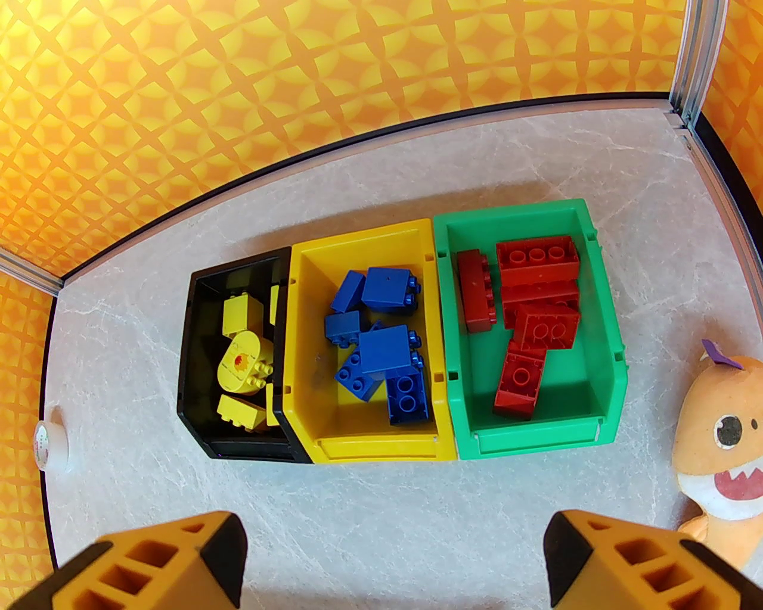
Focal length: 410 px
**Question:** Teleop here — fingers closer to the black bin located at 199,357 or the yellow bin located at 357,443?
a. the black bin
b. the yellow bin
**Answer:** b. the yellow bin

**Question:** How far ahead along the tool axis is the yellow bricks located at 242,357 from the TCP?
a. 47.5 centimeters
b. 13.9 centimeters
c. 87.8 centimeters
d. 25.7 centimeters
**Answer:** d. 25.7 centimeters

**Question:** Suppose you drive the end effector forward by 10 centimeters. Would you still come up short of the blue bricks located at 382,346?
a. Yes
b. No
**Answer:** a. Yes

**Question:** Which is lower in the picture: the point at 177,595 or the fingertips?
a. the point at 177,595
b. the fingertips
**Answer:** a. the point at 177,595

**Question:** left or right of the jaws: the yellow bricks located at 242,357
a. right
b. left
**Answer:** b. left

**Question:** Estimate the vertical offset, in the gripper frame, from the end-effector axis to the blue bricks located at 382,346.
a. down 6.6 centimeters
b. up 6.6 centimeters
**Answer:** a. down 6.6 centimeters

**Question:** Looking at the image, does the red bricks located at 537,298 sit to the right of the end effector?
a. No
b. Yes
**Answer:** b. Yes

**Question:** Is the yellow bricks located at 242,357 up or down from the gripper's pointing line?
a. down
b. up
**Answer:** a. down

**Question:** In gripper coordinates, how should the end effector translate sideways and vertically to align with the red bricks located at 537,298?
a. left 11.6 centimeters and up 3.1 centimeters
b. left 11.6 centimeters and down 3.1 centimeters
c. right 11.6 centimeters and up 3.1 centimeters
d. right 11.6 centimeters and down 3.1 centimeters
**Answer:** d. right 11.6 centimeters and down 3.1 centimeters

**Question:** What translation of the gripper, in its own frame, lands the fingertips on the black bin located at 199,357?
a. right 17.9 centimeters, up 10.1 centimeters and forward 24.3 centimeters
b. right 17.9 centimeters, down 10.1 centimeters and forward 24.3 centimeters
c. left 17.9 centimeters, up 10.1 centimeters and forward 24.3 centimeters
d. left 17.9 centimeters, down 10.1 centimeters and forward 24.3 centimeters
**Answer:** d. left 17.9 centimeters, down 10.1 centimeters and forward 24.3 centimeters

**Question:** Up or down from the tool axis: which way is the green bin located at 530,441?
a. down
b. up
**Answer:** a. down

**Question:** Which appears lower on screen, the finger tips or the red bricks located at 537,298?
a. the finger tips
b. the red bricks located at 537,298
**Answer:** a. the finger tips

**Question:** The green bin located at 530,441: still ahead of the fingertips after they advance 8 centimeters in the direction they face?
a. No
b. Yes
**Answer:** b. Yes

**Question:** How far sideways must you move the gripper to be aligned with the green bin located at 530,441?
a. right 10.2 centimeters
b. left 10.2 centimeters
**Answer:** a. right 10.2 centimeters

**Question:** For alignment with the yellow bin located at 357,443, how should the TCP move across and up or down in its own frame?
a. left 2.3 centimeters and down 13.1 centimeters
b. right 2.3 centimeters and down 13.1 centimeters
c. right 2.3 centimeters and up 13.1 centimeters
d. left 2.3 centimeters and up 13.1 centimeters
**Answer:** a. left 2.3 centimeters and down 13.1 centimeters

